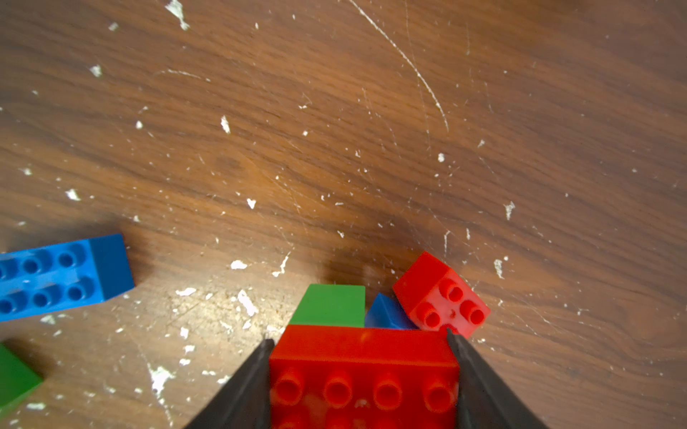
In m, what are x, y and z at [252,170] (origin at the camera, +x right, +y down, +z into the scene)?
(-0.061, -0.025, 0.143)

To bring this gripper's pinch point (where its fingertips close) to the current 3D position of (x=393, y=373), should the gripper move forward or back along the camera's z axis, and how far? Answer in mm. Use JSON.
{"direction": "back", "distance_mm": 20}

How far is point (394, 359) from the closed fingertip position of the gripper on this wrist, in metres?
0.024

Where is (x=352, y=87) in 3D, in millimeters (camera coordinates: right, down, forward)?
(-1, -72, 145)

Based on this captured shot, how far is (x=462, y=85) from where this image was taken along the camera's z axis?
0.151 m

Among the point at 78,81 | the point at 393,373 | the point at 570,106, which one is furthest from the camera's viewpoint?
the point at 570,106

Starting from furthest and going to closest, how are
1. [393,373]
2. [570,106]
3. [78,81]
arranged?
[570,106], [78,81], [393,373]

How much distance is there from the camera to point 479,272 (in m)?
0.161

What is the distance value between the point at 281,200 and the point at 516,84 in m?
0.163

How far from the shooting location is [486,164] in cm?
15.6

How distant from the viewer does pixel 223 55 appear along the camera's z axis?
0.137m

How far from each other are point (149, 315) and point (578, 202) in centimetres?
28.3

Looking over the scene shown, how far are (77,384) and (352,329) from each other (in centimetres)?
18.1

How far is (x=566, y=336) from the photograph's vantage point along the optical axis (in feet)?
0.558

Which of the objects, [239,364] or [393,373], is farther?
[239,364]

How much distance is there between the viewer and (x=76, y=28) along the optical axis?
0.130 meters

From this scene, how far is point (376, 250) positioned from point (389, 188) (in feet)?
0.123

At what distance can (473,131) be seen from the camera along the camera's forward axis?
0.153m

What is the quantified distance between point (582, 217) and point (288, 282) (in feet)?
0.657

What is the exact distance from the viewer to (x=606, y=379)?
0.576 feet

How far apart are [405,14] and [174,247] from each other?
189mm

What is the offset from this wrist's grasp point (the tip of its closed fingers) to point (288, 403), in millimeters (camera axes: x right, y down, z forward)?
(-20, 2, -23)

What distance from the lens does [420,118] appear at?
150 millimetres

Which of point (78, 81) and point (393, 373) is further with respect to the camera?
point (78, 81)

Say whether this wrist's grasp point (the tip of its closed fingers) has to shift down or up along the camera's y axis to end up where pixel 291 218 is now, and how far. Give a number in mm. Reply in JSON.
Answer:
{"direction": "up", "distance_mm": 50}

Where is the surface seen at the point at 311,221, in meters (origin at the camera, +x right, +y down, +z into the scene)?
(-0.026, 0.003, 0.149)
